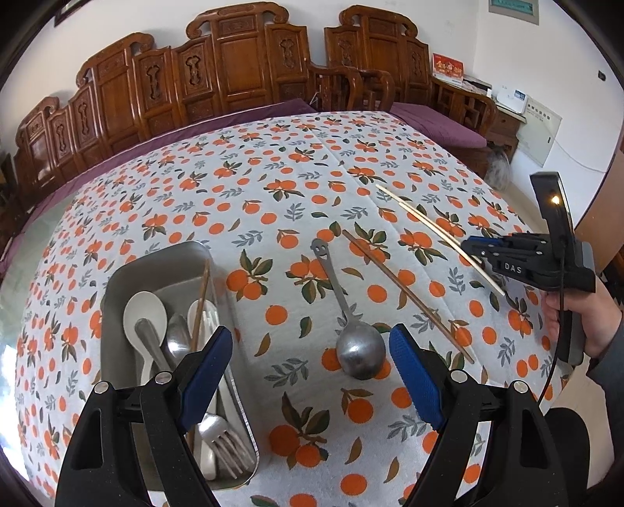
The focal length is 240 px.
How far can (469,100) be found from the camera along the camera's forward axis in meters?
0.870

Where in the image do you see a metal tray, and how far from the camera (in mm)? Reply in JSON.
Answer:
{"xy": [116, 289], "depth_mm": 185}

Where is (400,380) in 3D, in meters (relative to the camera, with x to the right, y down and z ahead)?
(0.077, 0.100, 0.180)

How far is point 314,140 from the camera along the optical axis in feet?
1.506

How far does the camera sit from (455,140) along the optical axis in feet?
2.625

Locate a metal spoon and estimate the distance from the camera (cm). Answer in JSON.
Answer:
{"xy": [358, 349], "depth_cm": 18.7}

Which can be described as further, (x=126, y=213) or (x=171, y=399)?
(x=126, y=213)

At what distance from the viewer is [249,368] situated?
0.620 ft

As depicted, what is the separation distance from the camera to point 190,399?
6.8 centimetres

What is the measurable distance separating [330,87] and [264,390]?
1.029m

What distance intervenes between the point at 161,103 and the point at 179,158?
840 millimetres

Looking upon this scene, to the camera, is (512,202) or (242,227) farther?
(512,202)

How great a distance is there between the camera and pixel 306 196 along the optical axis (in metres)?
0.332

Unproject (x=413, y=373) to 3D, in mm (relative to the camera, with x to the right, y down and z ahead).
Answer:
(43, 46, 88)

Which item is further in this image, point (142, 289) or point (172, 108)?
point (172, 108)

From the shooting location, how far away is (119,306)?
184mm

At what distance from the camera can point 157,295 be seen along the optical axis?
0.225 meters

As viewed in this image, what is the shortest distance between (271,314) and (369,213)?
0.612ft

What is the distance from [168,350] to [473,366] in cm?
29.4

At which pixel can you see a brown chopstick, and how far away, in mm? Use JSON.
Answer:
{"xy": [410, 292], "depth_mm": 232}
